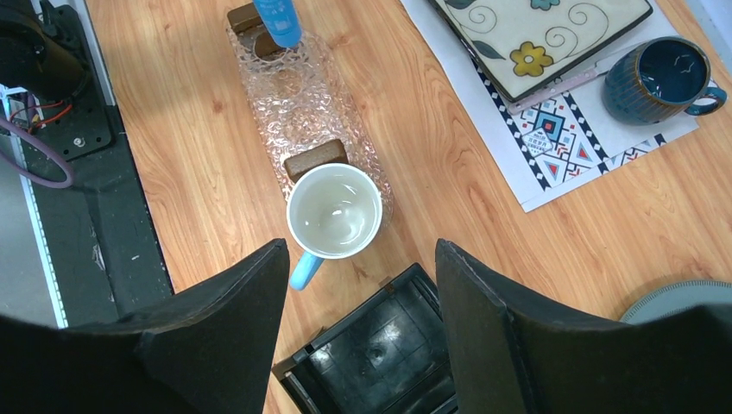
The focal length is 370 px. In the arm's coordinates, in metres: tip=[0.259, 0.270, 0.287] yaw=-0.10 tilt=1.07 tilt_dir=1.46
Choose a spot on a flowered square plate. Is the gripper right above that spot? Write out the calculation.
Flowered square plate: at (529, 38)
Spot straight below the gripper: (355, 267)
Error right in the picture ≈ 0.210 m
Error up in the picture ≈ 0.268 m
Picture right, in the arm's axes = (cos(yaw), sin(yaw)) = (cos(-0.10), sin(-0.10)) = (0.995, -0.100)
Picture up, in the arm's axes = (-sin(yaw), cos(yaw)) = (0.100, 0.995)
Move = error right * picture right + error up * picture up = 0.210 * (0.995, -0.100) + 0.268 * (0.100, 0.995) = (0.236, 0.246) m
New position = tip + move = (0.259, 0.270) + (0.236, 0.246) = (0.495, 0.516) m
Distance to move = sqrt(0.236^2 + 0.246^2) = 0.341 m
Lined up (within 0.02 m)? 0.341 >= 0.02, so no
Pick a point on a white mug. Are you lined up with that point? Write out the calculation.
White mug: at (334, 204)
Spot straight below the gripper: (355, 267)
Error right in the picture ≈ -0.020 m
Error up in the picture ≈ 0.061 m
Picture right, in the arm's axes = (cos(yaw), sin(yaw)) = (cos(-0.10), sin(-0.10)) = (0.995, -0.100)
Picture up, in the arm's axes = (-sin(yaw), cos(yaw)) = (0.100, 0.995)
Move = error right * picture right + error up * picture up = -0.020 * (0.995, -0.100) + 0.061 * (0.100, 0.995) = (-0.014, 0.063) m
New position = tip + move = (0.259, 0.270) + (-0.014, 0.063) = (0.245, 0.333) m
Distance to move = sqrt((-0.014)^2 + 0.063^2) = 0.065 m
Lined up (within 0.02 m)? 0.065 >= 0.02, so no
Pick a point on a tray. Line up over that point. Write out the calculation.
Tray: at (372, 366)
Spot straight below the gripper: (355, 267)
Error right in the picture ≈ 0.019 m
Error up in the picture ≈ -0.105 m
Picture right, in the arm's axes = (cos(yaw), sin(yaw)) = (cos(-0.10), sin(-0.10)) = (0.995, -0.100)
Picture up, in the arm's axes = (-sin(yaw), cos(yaw)) = (0.100, 0.995)
Move = error right * picture right + error up * picture up = 0.019 * (0.995, -0.100) + (-0.105) * (0.100, 0.995) = (0.008, -0.106) m
New position = tip + move = (0.259, 0.270) + (0.008, -0.106) = (0.267, 0.164) m
Distance to move = sqrt(0.008^2 + (-0.106)^2) = 0.106 m
Lined up before moving (within 0.02 m)? 0.106 >= 0.02, so no
